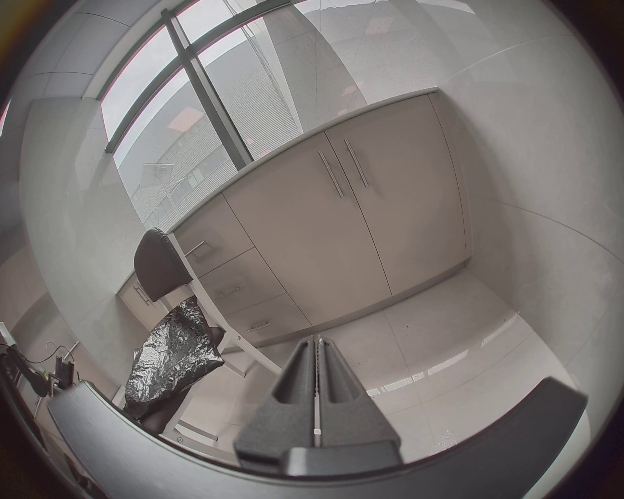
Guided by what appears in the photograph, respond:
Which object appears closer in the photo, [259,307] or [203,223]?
[203,223]

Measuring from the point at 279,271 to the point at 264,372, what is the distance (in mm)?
575

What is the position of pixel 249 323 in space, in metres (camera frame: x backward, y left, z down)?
(-0.746, 0.300, 0.353)

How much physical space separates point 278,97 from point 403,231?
38.39 inches

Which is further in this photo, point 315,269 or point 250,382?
point 250,382

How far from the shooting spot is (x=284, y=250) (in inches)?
22.98

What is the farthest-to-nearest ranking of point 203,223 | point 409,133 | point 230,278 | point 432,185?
point 230,278
point 203,223
point 432,185
point 409,133

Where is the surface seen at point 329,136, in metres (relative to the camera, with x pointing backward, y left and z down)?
(-0.430, -0.050, -0.327)

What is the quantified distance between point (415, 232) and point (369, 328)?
46.2cm

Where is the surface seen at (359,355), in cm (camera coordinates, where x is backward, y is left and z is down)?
(-61.1, -19.5, 43.6)

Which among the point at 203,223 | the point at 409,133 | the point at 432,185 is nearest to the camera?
the point at 409,133

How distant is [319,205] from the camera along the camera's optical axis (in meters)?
0.516

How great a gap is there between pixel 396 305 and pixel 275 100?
1274 mm

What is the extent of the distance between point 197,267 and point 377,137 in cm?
81.5

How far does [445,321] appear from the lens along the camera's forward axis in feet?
1.737

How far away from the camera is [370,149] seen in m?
0.440

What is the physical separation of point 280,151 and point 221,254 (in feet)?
1.387

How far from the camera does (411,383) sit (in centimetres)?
41.5

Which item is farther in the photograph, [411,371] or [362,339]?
[362,339]

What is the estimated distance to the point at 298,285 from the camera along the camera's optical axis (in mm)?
642

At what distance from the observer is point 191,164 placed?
2.822 ft

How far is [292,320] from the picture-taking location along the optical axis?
724 mm

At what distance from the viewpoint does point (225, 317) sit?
0.736 m
